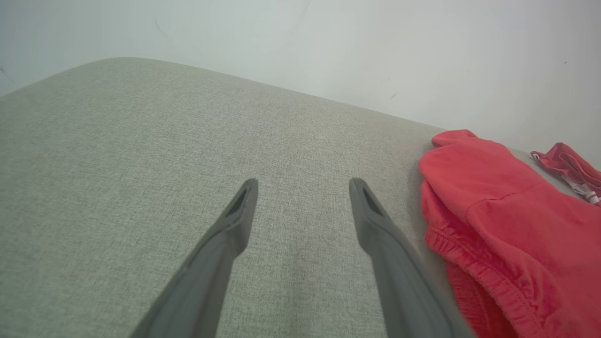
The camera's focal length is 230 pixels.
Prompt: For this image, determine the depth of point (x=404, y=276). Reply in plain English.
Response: It's 6.2 cm away.

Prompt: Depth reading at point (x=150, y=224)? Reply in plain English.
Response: The depth is 15.6 cm.

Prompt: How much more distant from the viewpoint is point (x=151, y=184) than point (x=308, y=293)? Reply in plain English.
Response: Point (x=151, y=184) is farther by 2.9 cm.

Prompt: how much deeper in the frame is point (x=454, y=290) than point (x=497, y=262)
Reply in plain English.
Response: My estimate is 2.5 cm.

